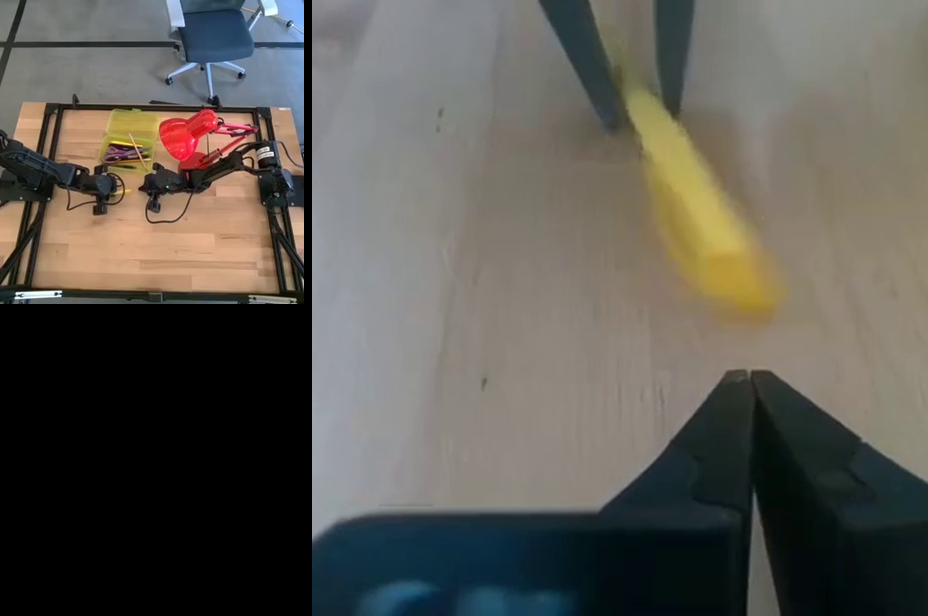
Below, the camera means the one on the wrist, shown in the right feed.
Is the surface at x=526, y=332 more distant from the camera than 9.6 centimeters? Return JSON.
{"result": true}

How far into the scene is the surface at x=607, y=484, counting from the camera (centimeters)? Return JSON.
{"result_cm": 10.6}

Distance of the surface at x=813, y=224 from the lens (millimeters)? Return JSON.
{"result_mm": 134}

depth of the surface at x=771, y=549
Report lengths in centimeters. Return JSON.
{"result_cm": 8.4}

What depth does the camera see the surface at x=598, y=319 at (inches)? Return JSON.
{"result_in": 5.0}

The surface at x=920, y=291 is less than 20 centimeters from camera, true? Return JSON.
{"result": true}

